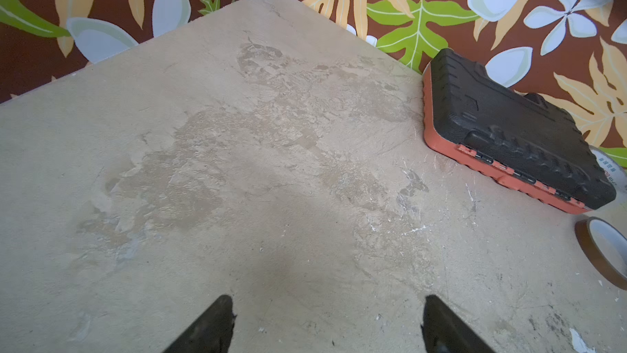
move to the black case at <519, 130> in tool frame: 26.1 centimetres right; 0.2 centimetres up; 24.2 centimetres forward
